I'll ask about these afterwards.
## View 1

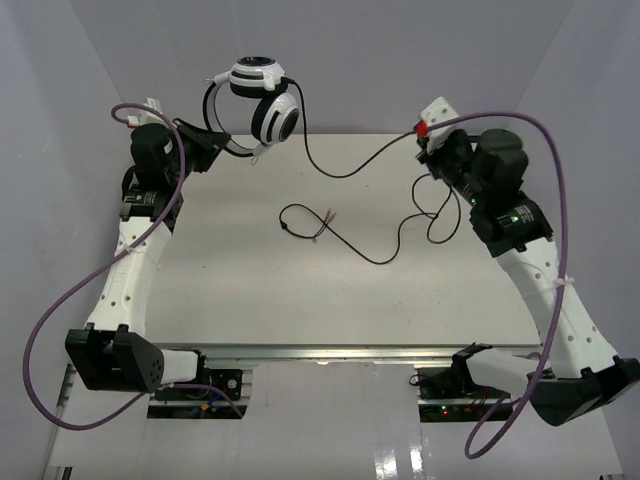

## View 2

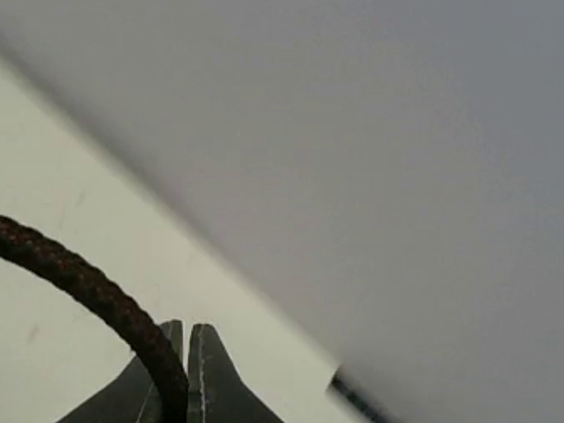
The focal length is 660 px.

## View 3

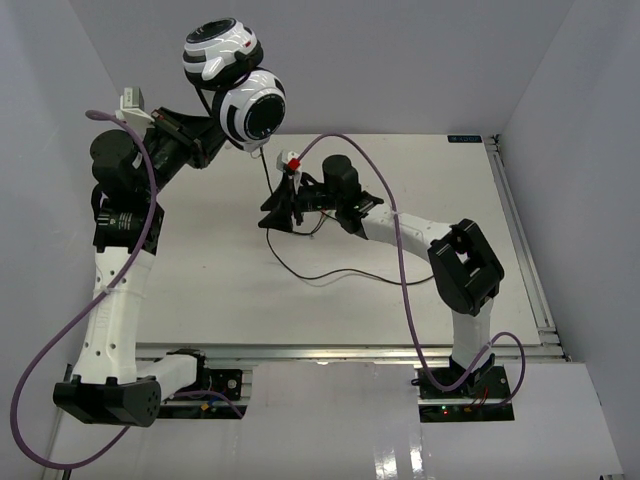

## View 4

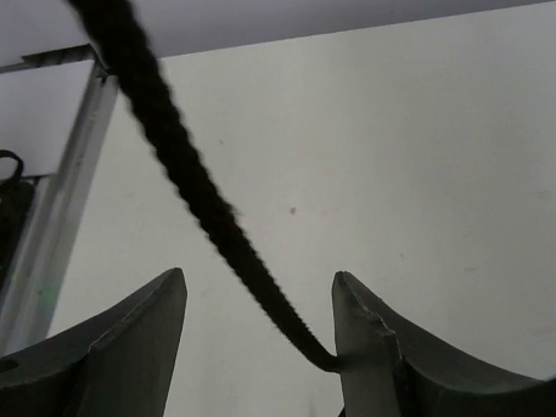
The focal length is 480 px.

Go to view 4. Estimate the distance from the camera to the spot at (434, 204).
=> About 40.2 cm.
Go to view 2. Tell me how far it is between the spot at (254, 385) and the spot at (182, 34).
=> About 33.9 cm.
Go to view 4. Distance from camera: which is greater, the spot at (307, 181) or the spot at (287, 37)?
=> The spot at (287, 37).
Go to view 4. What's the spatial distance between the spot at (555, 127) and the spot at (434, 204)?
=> About 13.8 cm.
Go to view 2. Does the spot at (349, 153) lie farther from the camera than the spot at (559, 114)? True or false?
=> True.
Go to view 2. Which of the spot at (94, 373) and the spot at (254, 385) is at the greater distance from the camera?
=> The spot at (254, 385).
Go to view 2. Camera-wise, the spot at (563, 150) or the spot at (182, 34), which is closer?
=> The spot at (563, 150).
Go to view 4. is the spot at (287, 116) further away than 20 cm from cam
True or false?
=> True.
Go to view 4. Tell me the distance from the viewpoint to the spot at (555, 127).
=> About 42.6 cm.
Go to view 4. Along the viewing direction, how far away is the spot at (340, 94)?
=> About 50.2 cm.
